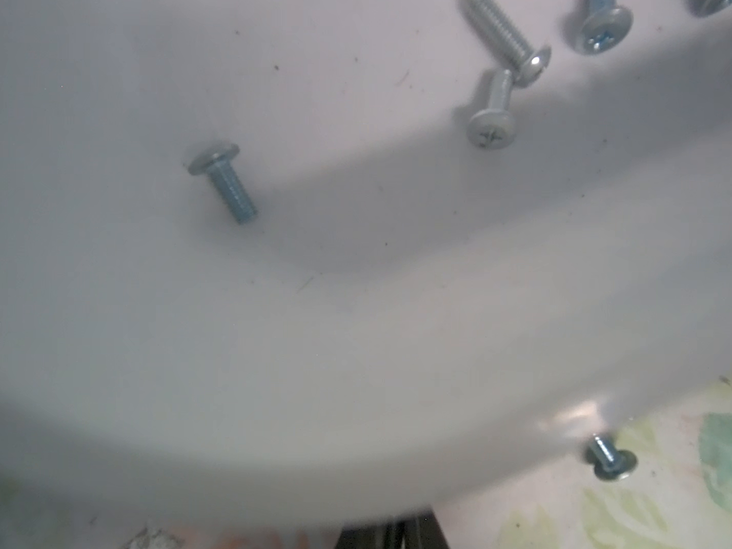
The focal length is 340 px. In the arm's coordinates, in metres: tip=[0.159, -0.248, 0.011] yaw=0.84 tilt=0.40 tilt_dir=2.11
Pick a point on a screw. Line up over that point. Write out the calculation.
Screw: pixel (530, 61)
Where the gripper would land: (391, 499)
Error right in the picture ~ 0.036 m
Error up in the picture ~ 0.109 m
Picture right, in the arm's axes = (cos(yaw), sin(yaw)) = (cos(0.84), sin(0.84)) = (0.667, 0.745)
Picture up, in the arm's axes = (-sin(yaw), cos(yaw)) = (-0.745, 0.667)
Move = error right * picture right + error up * picture up = 0.036 * (0.667, 0.745) + 0.109 * (-0.745, 0.667) = (-0.057, 0.100) m
New position = tip + move = (0.159, -0.248) + (-0.057, 0.100) = (0.102, -0.148) m
Length of the move = sqrt((-0.057)**2 + 0.100**2) = 0.115 m
Lined up before moving (within 0.02 m)? 0.115 >= 0.02, so no
